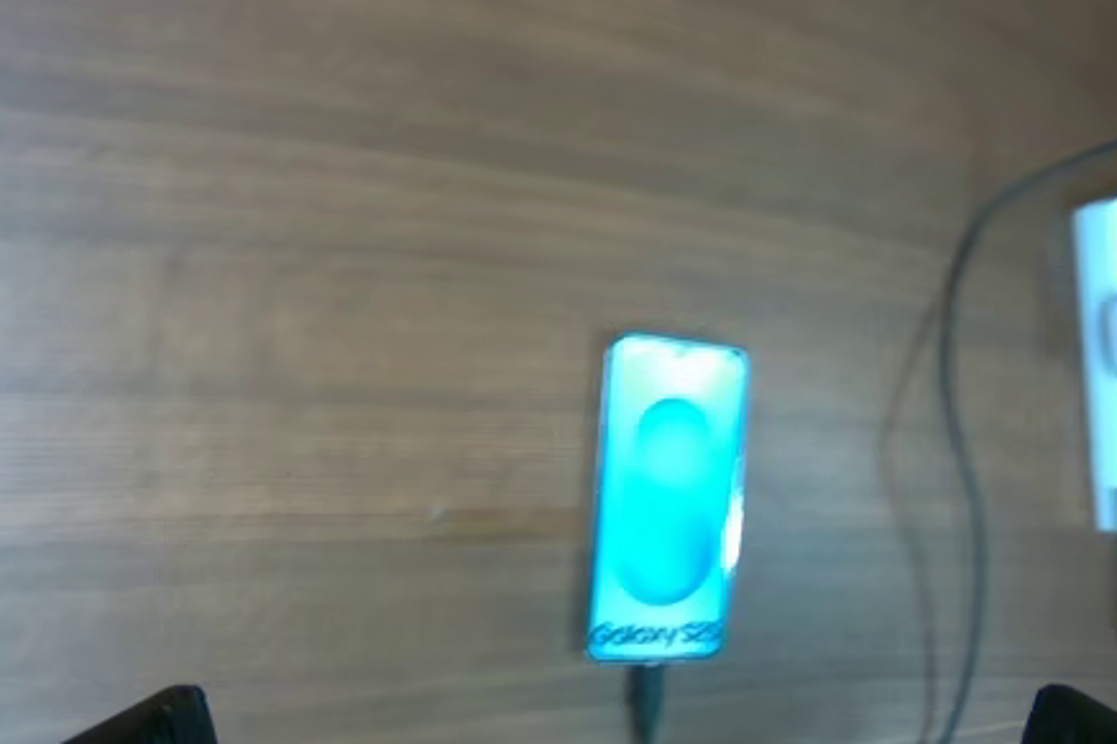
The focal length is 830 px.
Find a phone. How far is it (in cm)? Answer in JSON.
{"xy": [678, 382], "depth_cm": 37.7}
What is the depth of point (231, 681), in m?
0.31
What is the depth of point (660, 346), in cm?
37.3
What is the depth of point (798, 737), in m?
0.42
